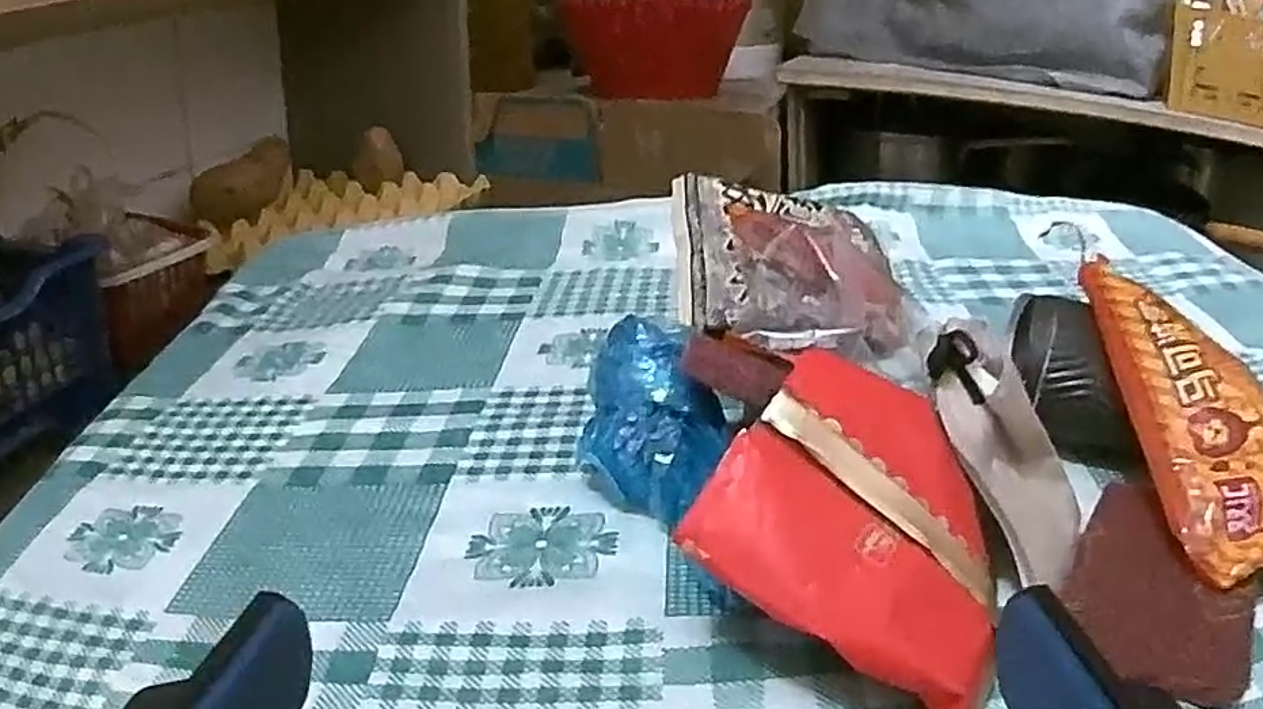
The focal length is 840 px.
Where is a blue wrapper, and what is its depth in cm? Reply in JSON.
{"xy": [651, 441], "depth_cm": 27.0}
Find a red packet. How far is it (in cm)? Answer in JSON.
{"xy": [840, 515], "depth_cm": 19.6}
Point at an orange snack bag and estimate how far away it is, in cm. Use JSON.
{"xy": [1202, 416], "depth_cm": 23.0}
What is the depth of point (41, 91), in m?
0.598
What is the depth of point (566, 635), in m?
0.226
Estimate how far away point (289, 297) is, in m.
0.474
